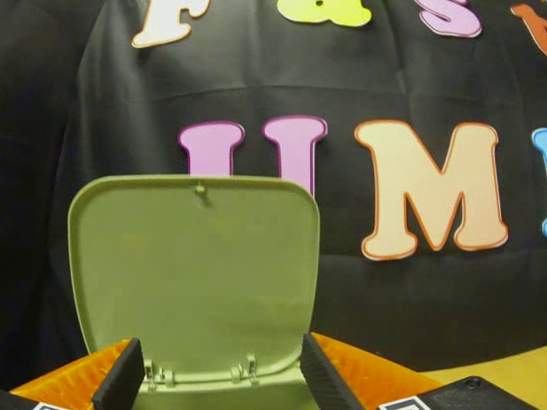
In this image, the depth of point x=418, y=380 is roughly 4 inches.
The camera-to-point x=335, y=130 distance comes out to 23 inches.
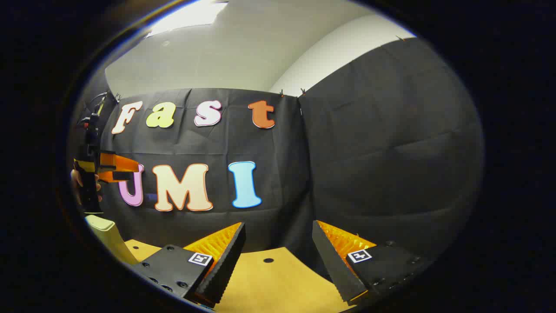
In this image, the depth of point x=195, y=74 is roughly 68 inches.
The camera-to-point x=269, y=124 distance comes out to 43 inches.
